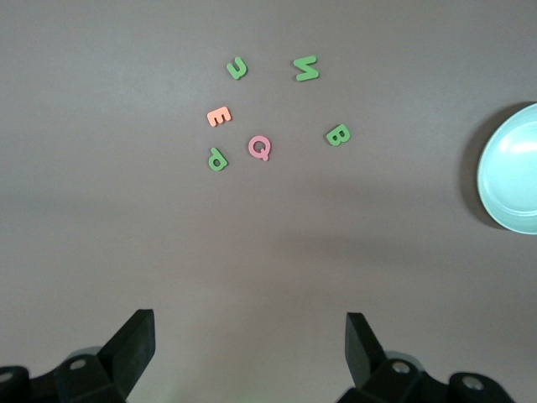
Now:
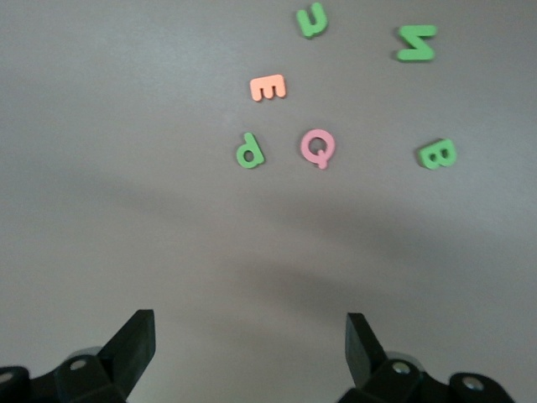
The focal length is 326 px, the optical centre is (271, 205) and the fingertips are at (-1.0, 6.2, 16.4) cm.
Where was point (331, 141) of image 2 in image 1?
[267, 141]
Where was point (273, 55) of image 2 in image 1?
[217, 95]
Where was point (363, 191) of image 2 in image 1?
[296, 169]
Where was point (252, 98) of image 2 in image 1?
[210, 125]
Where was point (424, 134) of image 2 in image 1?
[326, 124]
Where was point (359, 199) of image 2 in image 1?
[295, 175]
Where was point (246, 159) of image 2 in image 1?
[216, 165]
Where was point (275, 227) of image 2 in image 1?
[245, 205]
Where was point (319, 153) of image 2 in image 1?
[261, 151]
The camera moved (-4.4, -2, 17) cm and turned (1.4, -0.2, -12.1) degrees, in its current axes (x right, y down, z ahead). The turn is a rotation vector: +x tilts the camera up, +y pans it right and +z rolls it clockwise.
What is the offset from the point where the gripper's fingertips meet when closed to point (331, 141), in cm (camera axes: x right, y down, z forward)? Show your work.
Match in image 1: (267, 141)
Lens distortion: small
Without the rotation = (267, 141) rotated by (-1.4, 0.2, 12.1) degrees = (281, 150)
Shift in x = 281 - 331 = -50 px
Pixels from centre = 281 - 271 = 10 px
Depth = (focal length * move right - pixels from centre * move ahead) / shift = (326 * (-4.4) - 10 * 17) / (-50) = (-1434.4 - 170) / (-50) = -1604.4 / (-50) = 32.1 cm
Right of the camera = (x - centre x) * depth / focal length = (331 - 271) * 32.1 / 326 = 5.9 cm
Down from the camera = (y - centre y) * depth / focal length = (141 - 205) * 32.1 / 326 = -6.3 cm
Offset = (right, down, depth) - fingertips = (5.9, -6.3, 32.1) - (-1.0, 6.2, 16.4) = (6.9, -12.5, 15.7) cm
Between the fingers? no
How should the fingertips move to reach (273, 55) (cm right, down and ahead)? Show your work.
Match in image 1: (217, 95)
Lens distortion: small
Without the rotation = (217, 95) rotated by (-1.4, 0.2, 12.1) degrees = (242, 95)
Shift in y = 95 - 55 = 40 px
Pixels from centre = 95 - 205 = -110 px
Depth = (focal length * move down - pixels from centre * move ahead) / shift = (326 * (-2) - (-110) * 17) / 40 = (-652 - (-1870)) / 40 = 1218 / 40 = 30.4 cm
Right of the camera = (x - centre x) * depth / focal length = (273 - 271) * 30.4 / 326 = 0.2 cm
Down from the camera = (y - centre y) * depth / focal length = (55 - 205) * 30.4 / 326 = -14.0 cm
Offset = (right, down, depth) - fingertips = (0.2, -14.0, 30.4) - (-1.0, 6.2, 16.4) = (1.2, -20.2, 14.0) cm
Between the fingers? no
